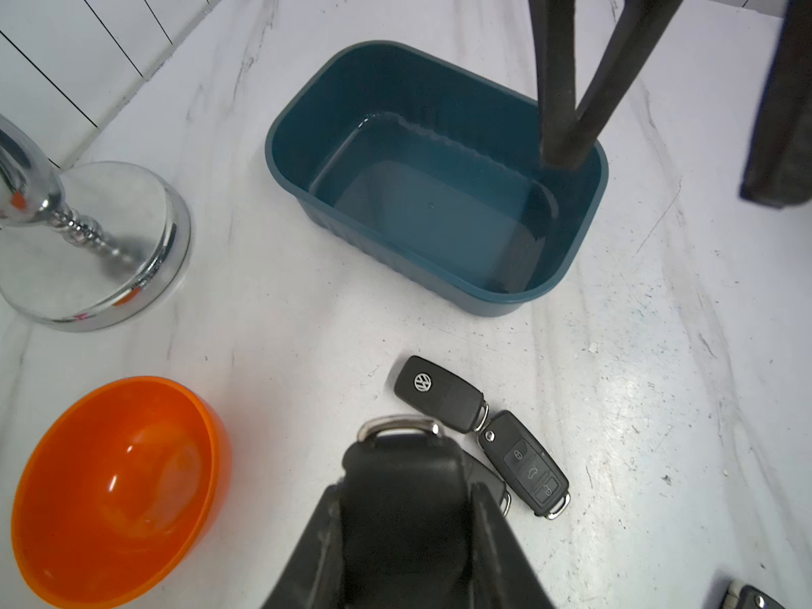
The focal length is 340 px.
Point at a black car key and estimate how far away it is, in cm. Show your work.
Location: (517, 455)
Edges: (507, 482), (545, 450)
Size in pixels = sqrt((545 - 507)**2 + (482 - 450)**2) = 50 px
Real size ~ 3.3 cm
Distance from the camera = focal length * real size / size in pixels = 340 * 3.3 / 50 = 22.4 cm
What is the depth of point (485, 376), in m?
0.26
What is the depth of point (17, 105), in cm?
31.4
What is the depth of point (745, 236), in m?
0.30
